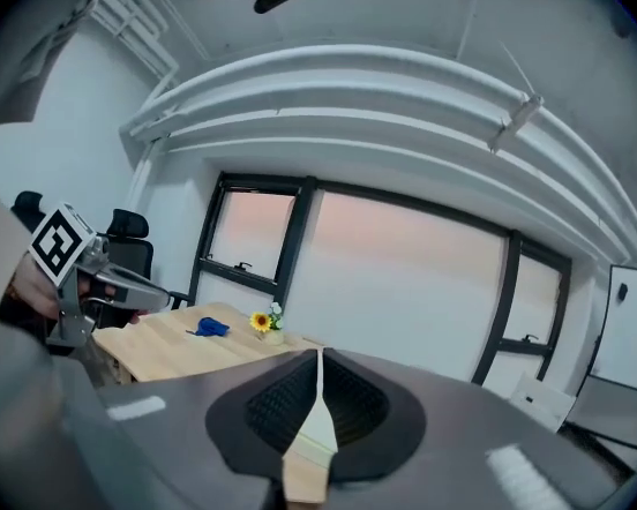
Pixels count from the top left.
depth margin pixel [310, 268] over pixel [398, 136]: 40 centimetres
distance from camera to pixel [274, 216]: 134 centimetres
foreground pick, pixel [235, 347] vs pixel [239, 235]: Pixel [235, 347]
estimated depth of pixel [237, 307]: 132 centimetres
